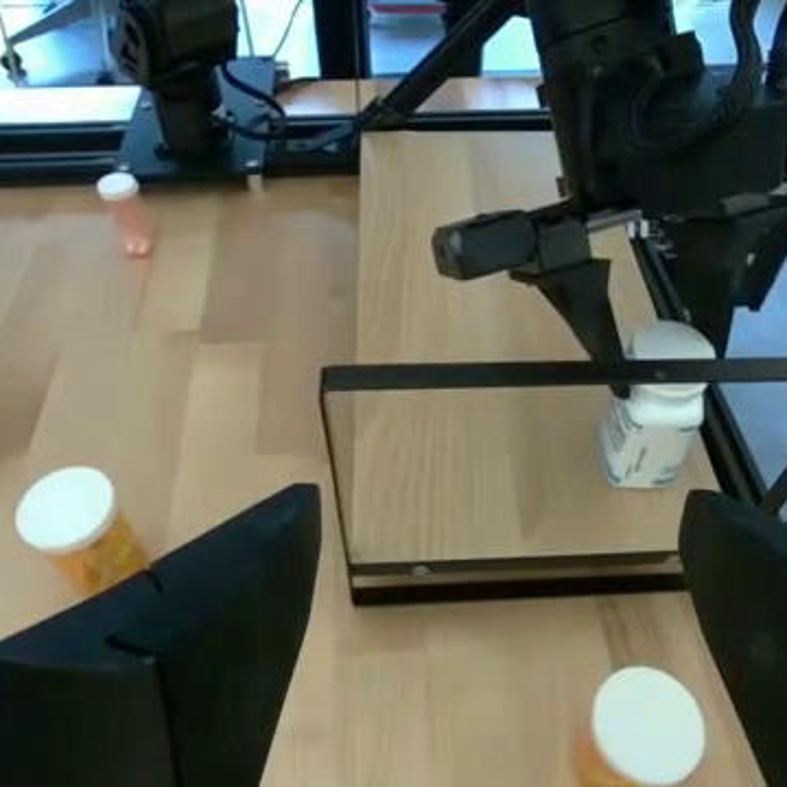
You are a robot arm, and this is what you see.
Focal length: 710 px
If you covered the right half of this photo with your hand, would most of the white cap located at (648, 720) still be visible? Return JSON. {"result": "no"}
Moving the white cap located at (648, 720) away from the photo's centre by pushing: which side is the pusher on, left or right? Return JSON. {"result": "left"}
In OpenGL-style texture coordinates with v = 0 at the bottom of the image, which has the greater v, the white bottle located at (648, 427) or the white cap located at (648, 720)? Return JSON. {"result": "the white bottle"}
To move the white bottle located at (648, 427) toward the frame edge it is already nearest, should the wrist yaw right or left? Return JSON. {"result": "left"}
